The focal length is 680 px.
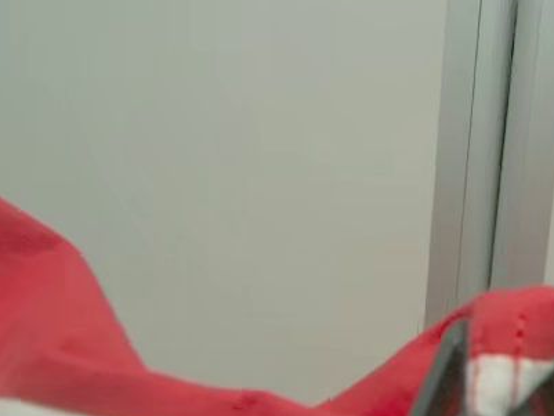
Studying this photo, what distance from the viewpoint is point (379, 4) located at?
0.402m

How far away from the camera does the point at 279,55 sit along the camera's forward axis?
1.419ft

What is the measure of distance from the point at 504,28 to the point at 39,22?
30.3cm

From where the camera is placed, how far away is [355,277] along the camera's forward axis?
412 millimetres

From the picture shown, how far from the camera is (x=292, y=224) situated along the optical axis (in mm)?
431

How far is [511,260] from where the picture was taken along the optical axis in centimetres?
36.2

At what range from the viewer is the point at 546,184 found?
0.353 meters

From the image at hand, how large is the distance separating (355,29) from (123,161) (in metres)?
0.174

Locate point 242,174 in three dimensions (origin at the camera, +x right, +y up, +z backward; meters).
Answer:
(-0.019, 0.019, -0.446)

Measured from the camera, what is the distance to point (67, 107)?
0.506 m

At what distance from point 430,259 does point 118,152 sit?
0.215 m

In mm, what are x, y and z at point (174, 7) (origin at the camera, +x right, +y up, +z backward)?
(-56, 119, -467)

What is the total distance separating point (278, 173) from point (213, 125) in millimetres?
51

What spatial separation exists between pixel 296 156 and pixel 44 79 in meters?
0.183

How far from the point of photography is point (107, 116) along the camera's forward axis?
49.2cm

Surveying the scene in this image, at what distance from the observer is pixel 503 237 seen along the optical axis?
36.5cm

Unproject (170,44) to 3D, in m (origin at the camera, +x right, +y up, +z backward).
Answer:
(-0.059, 0.097, -0.468)

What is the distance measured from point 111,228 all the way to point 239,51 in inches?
5.67
